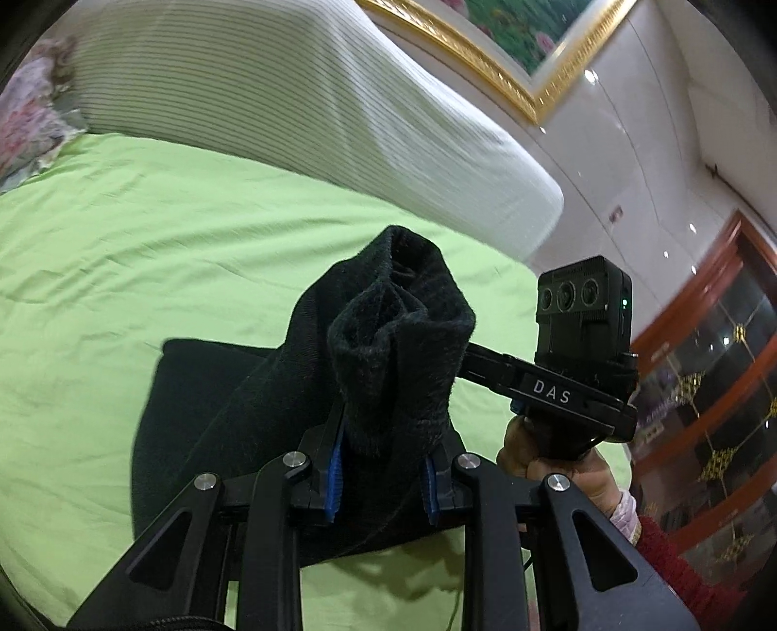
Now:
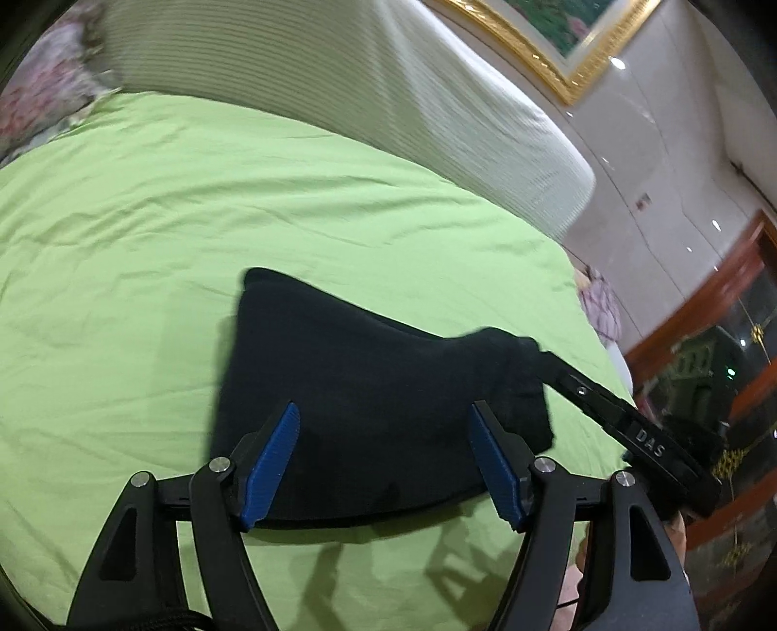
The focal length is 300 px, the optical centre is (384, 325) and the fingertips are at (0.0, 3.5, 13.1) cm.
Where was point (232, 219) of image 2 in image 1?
[185, 275]
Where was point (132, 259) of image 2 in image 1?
[93, 320]
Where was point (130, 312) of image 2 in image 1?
[93, 374]
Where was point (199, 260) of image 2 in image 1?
[154, 320]
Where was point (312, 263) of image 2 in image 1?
[260, 317]
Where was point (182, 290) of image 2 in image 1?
[138, 351]
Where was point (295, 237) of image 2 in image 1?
[246, 289]
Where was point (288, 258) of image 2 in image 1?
[238, 313]
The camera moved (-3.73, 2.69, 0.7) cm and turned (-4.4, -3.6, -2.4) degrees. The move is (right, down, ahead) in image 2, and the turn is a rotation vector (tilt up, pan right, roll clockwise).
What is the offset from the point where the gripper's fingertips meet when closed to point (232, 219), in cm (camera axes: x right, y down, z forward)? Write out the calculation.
Same point in image 1: (185, 275)
Lens distortion: too large to triangulate
Depth by eye ≈ 27.7 cm
Right of the camera ≈ -16.2 cm
Down from the camera ≈ -11.4 cm
Offset = (right, down, depth) − fingertips = (-16.2, -11.4, 27.7) − (0.0, 3.5, 13.1) = (-16.2, -14.9, 14.6) cm
Between the fingers? no
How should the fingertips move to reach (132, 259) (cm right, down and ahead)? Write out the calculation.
Same point in image 1: (93, 320)
Lens distortion: too large to triangulate
Depth by eye ≈ 19.6 cm
Right of the camera ≈ -22.9 cm
Down from the camera ≈ -6.0 cm
Offset = (right, down, depth) − fingertips = (-22.9, -6.0, 19.6) − (0.0, 3.5, 13.1) = (-22.9, -9.5, 6.5) cm
Between the fingers? no
